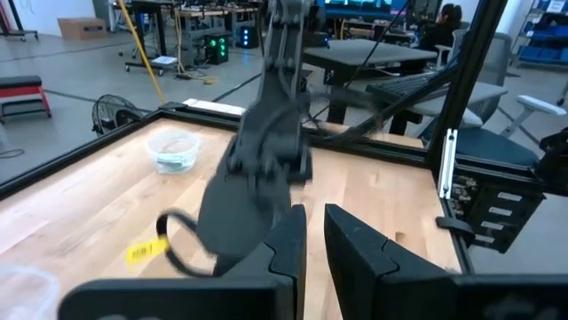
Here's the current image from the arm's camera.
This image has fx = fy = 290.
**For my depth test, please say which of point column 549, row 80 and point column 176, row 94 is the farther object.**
Point column 549, row 80

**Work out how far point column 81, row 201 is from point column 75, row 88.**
3.78 m

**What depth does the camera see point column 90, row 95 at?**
3.25 m

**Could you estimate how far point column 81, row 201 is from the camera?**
0.48 m

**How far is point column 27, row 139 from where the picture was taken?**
2.34 m

